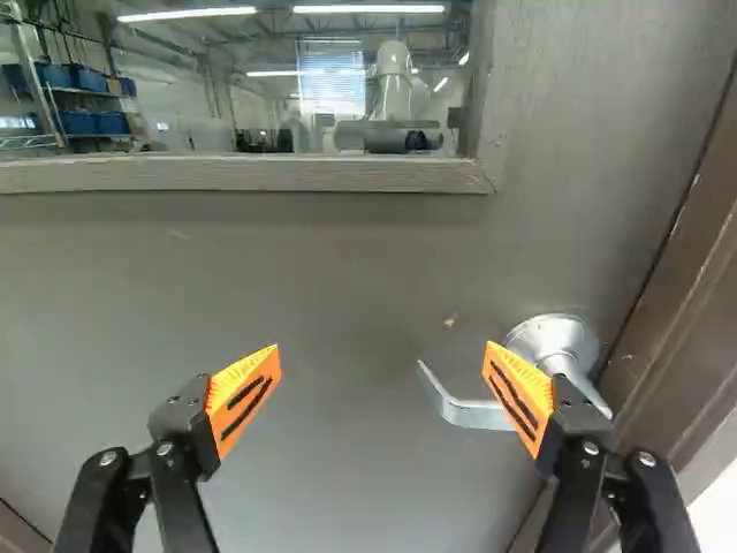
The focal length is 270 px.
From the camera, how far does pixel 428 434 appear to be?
307 mm

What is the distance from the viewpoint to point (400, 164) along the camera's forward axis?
18.4cm

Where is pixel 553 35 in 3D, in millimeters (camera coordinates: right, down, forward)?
(103, -145, 153)

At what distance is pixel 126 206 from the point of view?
21.0cm

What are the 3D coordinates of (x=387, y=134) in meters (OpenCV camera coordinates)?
(0.008, -0.103, 0.185)

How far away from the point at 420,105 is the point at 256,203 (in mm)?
134

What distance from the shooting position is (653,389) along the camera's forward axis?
211 mm

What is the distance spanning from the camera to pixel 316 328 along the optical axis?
9.91 inches

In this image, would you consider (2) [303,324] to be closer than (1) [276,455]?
Yes

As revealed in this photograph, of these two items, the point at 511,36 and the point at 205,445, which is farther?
the point at 511,36

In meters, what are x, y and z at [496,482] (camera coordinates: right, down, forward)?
(0.153, 0.246, 0.341)

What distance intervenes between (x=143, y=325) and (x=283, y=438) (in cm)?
18.9

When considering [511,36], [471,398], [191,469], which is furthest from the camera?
[471,398]

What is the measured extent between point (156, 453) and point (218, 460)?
29 millimetres

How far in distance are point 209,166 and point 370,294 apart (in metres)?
0.149

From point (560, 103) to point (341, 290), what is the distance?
19.8 cm

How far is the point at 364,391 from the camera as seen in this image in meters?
0.282

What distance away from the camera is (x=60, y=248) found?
0.225 metres

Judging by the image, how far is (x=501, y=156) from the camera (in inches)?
7.04

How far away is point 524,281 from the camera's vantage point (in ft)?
0.732

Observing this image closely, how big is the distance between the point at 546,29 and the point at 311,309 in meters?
0.246

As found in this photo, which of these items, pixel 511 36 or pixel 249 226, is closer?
pixel 511 36

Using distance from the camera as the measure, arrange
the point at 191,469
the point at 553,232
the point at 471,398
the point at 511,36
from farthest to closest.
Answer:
the point at 471,398 > the point at 553,232 > the point at 511,36 > the point at 191,469
